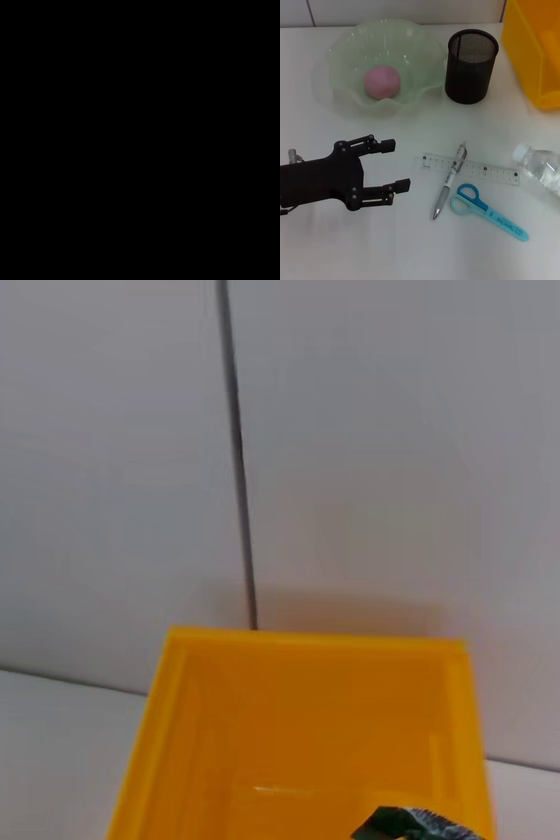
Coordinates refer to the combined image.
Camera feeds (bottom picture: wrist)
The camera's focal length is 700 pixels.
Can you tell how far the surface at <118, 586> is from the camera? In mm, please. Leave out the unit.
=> 408
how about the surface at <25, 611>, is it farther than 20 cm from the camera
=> yes
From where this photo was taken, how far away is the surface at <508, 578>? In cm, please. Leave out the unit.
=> 33.7
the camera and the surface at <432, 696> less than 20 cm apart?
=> no
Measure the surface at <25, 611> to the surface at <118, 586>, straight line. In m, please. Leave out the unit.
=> 0.079
